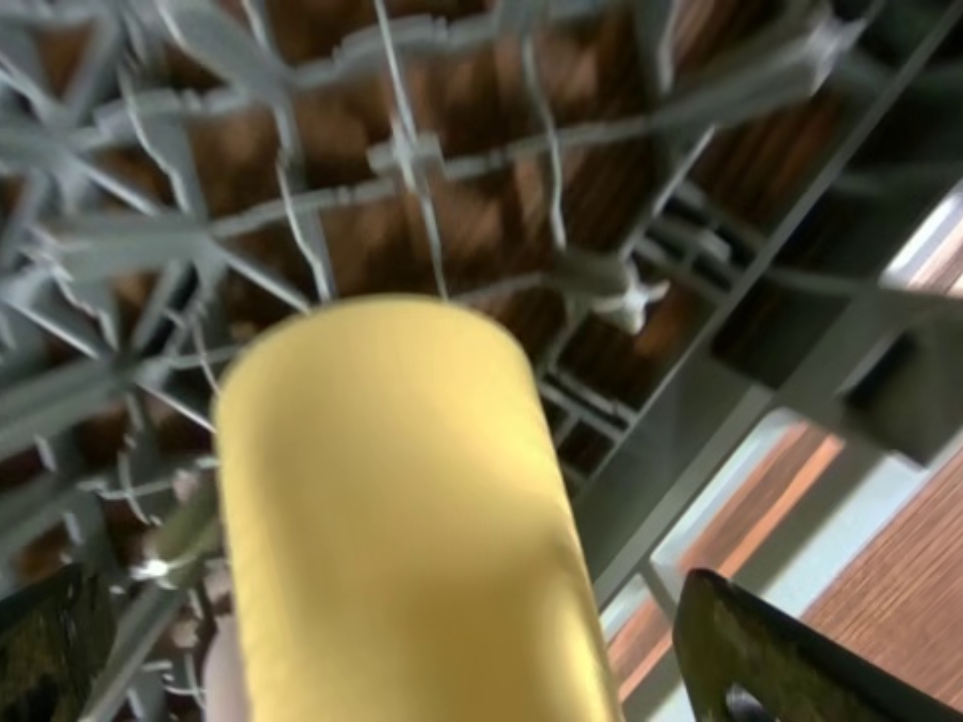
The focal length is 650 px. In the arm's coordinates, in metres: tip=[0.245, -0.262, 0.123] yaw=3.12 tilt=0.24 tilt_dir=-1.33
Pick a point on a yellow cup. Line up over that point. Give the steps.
Yellow cup: at (394, 482)
Where the gripper would land: (386, 590)
Gap right in the image ≈ 0.000 m
Gap up in the image ≈ 0.012 m
Image right, in the arm's axes = (cos(yaw), sin(yaw)) = (cos(3.12), sin(3.12)) = (-1.000, 0.022)
Image up, in the arm's axes = (-sin(yaw), cos(yaw)) = (-0.022, -1.000)
Move = gap right · image right + gap up · image up = 0.000 · (-1.000, 0.022) + 0.012 · (-0.022, -1.000) = (0.000, -0.012) m
Target = tip + move = (0.245, -0.262) + (0.000, -0.012) = (0.245, -0.274) m
Distance to move = √(0.000² + (-0.012)²) = 0.012 m
Lined up already (within 0.02 m)? 0.012 < 0.02, so yes
